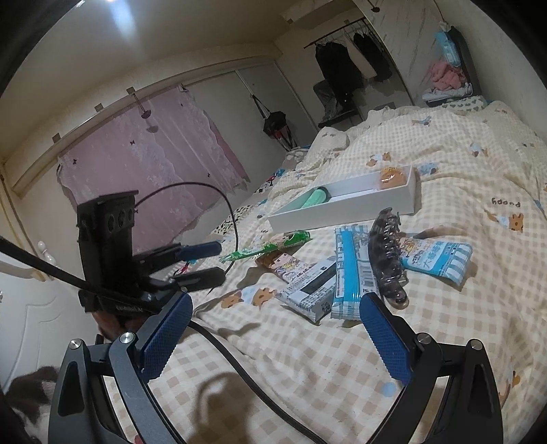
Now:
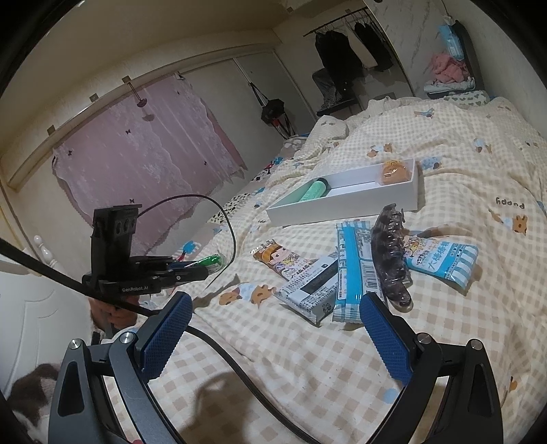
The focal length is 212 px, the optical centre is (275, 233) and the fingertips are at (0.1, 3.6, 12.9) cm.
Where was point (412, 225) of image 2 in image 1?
[409, 228]
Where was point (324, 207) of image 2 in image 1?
[324, 213]
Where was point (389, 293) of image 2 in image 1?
[386, 291]
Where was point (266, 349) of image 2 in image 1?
[267, 347]
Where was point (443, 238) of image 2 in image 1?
[438, 239]
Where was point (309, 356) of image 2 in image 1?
[309, 352]
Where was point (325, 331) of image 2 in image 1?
[324, 329]
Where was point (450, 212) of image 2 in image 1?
[445, 213]
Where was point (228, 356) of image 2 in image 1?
[230, 355]
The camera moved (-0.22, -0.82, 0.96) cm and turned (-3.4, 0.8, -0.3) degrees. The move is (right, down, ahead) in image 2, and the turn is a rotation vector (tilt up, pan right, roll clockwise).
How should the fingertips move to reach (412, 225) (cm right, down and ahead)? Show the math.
Match in image 1: (409, 228)
Lens distortion: too large to triangulate
Estimated depth ≈ 21.2 cm
Right of the camera ≈ 16.2 cm
Down from the camera ≈ -1.0 cm
Offset = (right, down, depth) - fingertips = (16.2, -1.0, 21.2) - (0.1, 3.6, 12.9) = (16.1, -4.6, 8.3) cm
Between the fingers? no
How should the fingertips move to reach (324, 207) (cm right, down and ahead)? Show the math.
Match in image 1: (324, 213)
Lens distortion: small
Corrected for the turn = (324, 213) rotated by (3.4, -0.8, 0.3) degrees = (321, 201)
Shift in y = 201 - 207 = -6 px, too small to triangulate
Estimated depth ≈ 32.0 cm
Right of the camera ≈ 7.6 cm
Down from the camera ≈ -4.1 cm
Offset = (right, down, depth) - fingertips = (7.6, -4.1, 32.0) - (0.1, 3.6, 12.9) = (7.5, -7.7, 19.1) cm
Between the fingers? no
